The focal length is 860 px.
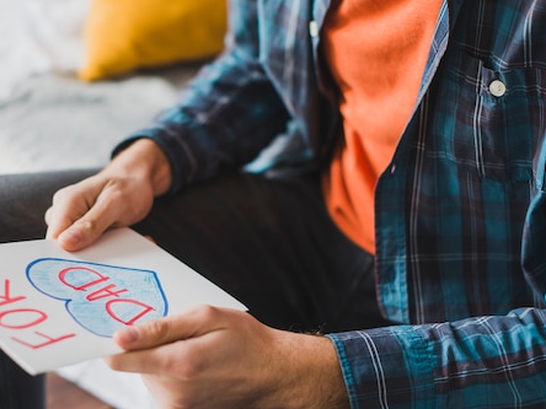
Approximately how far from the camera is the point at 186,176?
42.0 inches

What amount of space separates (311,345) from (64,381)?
0.76 meters

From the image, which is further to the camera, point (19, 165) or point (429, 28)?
point (19, 165)

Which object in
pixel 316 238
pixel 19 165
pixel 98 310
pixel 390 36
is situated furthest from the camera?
pixel 19 165

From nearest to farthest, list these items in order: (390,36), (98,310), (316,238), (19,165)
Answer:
1. (98,310)
2. (390,36)
3. (316,238)
4. (19,165)

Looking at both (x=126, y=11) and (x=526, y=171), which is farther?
(x=126, y=11)

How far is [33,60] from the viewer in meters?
1.50

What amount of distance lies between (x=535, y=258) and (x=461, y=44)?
0.23 metres

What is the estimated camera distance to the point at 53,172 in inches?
41.4

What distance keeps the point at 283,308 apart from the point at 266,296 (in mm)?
30

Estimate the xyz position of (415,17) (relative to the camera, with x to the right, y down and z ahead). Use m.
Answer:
(0.14, -0.19, 0.87)

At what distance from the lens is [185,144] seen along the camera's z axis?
42.1 inches

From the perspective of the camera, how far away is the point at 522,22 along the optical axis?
2.56 ft

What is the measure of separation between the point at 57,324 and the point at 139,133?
38cm

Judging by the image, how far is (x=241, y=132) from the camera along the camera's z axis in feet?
3.73

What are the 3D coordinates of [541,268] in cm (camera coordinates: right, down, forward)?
(27, 6, 88)

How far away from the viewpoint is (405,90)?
905mm

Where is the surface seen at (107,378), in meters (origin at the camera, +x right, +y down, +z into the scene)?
(-0.25, 0.27, 1.32)

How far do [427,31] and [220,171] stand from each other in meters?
0.37

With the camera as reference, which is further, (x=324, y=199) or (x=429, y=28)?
(x=324, y=199)

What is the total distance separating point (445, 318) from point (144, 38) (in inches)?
30.0

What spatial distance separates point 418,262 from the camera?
0.94m

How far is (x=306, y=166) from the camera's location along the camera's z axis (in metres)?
1.15
